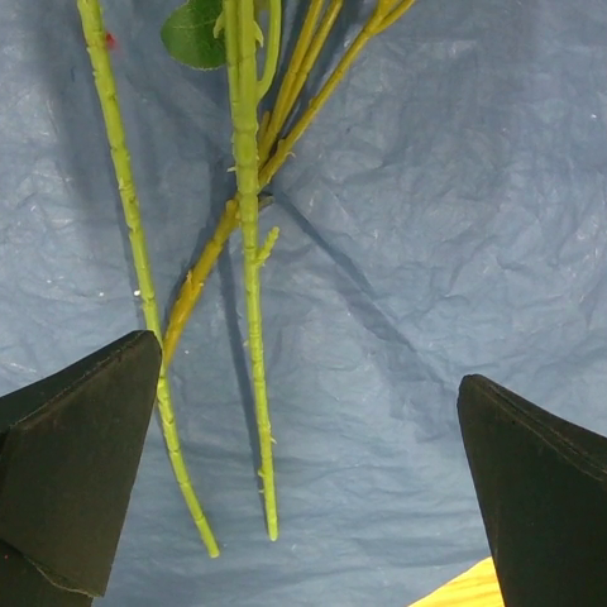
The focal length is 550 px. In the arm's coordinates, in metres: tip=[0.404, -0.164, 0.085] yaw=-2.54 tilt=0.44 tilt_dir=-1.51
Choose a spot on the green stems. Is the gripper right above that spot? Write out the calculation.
Green stems: pixel (247, 253)
Where the gripper would land: (263, 282)
Error right in the image ~ -0.005 m
Error up in the image ~ 0.013 m
Image right, in the arm's axes = (cos(yaw), sin(yaw)) = (cos(-2.54), sin(-2.54)) = (-0.824, -0.566)
Image up, in the arm's axes = (-sin(yaw), cos(yaw)) = (0.566, -0.824)
Move = error right * image right + error up * image up = -0.005 * (-0.824, -0.566) + 0.013 * (0.566, -0.824) = (0.011, -0.008) m
New position = tip + move = (0.404, -0.164) + (0.011, -0.008) = (0.415, -0.172) m
Distance to move = sqrt(0.011**2 + (-0.008)**2) = 0.014 m
Lined up (within 0.02 m)? 0.014 < 0.02, so yes
